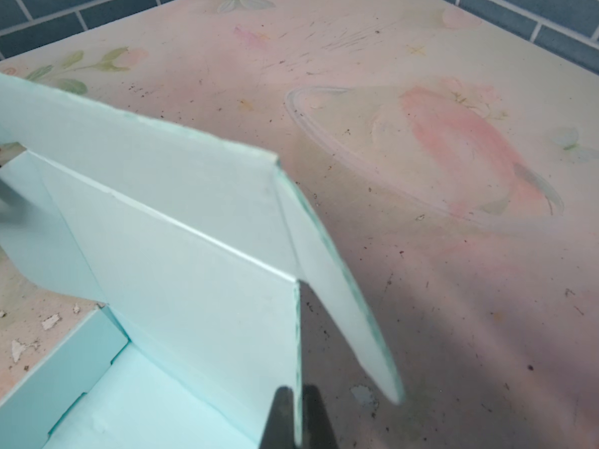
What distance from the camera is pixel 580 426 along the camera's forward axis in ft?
0.668

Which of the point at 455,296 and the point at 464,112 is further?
the point at 464,112

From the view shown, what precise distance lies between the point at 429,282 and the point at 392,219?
56mm

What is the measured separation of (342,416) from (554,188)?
0.252m

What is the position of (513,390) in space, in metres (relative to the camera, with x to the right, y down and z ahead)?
(0.130, 0.094, 0.214)

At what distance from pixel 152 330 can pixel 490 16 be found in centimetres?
56.3

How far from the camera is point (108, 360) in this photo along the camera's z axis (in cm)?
22.7

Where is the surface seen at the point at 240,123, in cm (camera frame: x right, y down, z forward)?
(-6.3, -10.1, 35.7)

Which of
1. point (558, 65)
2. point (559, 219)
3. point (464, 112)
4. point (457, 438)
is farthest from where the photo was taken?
point (558, 65)

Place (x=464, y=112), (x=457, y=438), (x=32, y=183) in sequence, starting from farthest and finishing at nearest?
(x=464, y=112) > (x=457, y=438) > (x=32, y=183)

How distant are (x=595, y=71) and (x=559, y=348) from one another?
358mm

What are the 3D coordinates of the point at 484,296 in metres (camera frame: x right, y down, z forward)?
(0.131, 0.047, 0.247)

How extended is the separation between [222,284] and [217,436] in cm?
13.7

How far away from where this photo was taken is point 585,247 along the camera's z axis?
0.868ft

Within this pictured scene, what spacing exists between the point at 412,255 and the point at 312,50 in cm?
29.2

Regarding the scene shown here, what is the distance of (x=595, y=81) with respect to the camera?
1.208 ft

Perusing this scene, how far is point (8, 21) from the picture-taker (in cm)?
47.6

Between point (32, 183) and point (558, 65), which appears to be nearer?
point (32, 183)

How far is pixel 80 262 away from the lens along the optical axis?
0.189 meters

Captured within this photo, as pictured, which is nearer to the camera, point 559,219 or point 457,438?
point 457,438

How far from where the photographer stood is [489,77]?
1.249ft

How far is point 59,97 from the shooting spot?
0.089 meters

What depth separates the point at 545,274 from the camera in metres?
0.254
